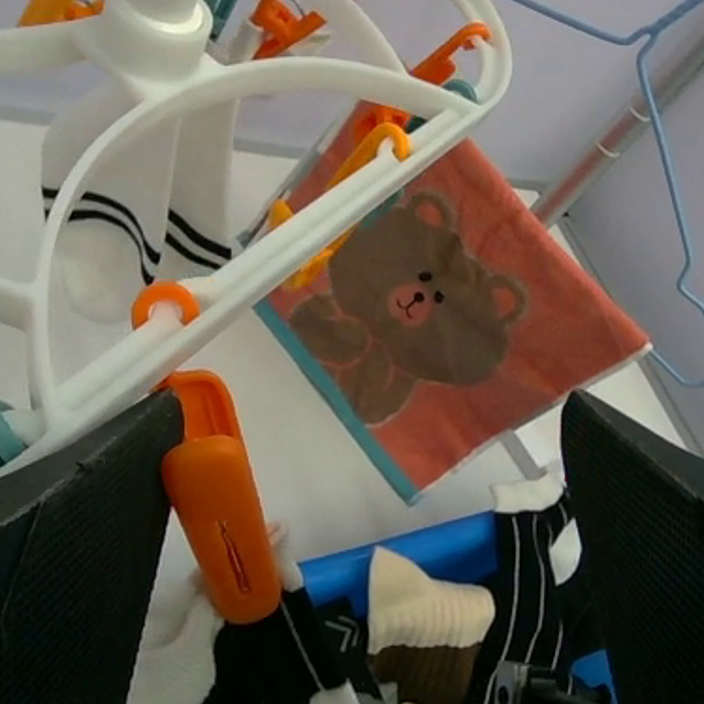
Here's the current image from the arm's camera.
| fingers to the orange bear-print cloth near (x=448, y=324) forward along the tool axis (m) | 0.258 |
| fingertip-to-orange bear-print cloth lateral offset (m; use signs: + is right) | 0.051 |
